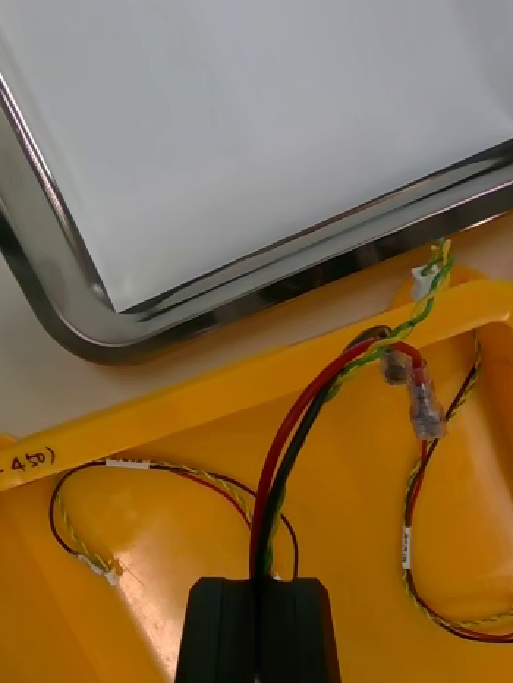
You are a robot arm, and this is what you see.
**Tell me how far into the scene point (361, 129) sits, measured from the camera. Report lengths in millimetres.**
240 millimetres

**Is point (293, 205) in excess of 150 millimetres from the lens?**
yep

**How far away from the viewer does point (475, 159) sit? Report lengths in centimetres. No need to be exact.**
24 centimetres

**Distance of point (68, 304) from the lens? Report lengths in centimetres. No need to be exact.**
26 centimetres

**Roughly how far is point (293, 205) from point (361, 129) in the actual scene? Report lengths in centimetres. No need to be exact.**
4 centimetres

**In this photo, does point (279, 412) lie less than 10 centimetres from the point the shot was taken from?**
nope

